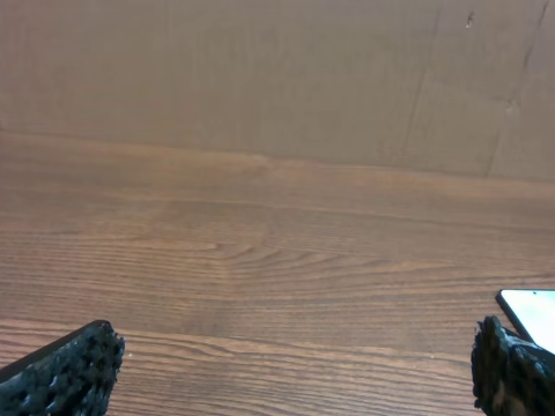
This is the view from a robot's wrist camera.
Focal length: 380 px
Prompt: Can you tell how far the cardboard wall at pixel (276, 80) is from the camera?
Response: Approximately 57cm.

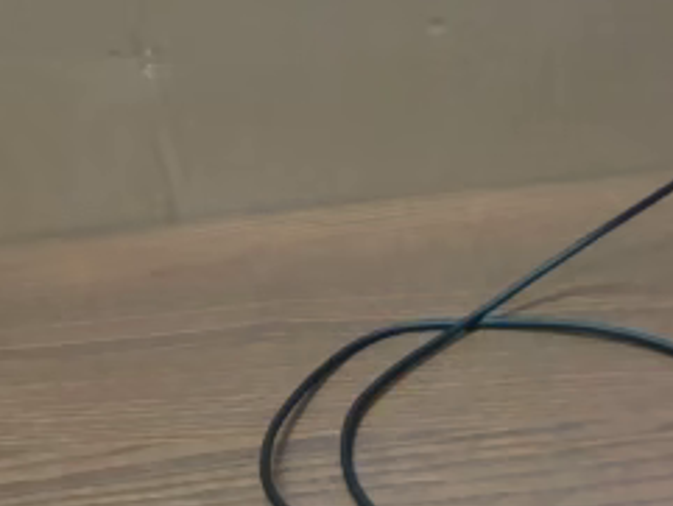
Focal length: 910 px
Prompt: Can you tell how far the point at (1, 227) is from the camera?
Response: Approximately 66cm.

